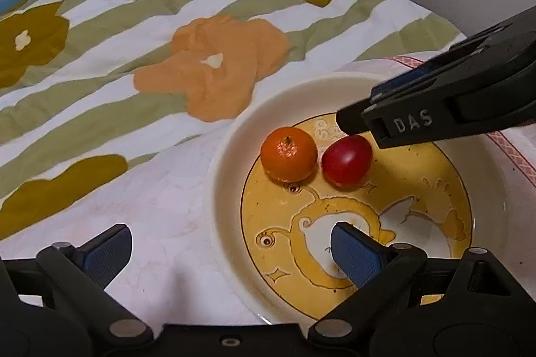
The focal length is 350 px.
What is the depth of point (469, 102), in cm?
9.5
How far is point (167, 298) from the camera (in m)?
0.20
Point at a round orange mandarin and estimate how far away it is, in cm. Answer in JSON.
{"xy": [289, 159], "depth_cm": 22.1}
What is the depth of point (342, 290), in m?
0.19
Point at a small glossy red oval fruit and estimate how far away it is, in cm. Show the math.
Position in the image: (346, 160)
Edge pixels: (323, 152), (369, 170)
Size in the image = sqrt((369 - 323)**2 + (170 - 152)**2) = 49 px
True size ~ 3.3 cm
Depth = focal length * true size / size in the image = 350 * 3.3 / 49 = 23.6 cm
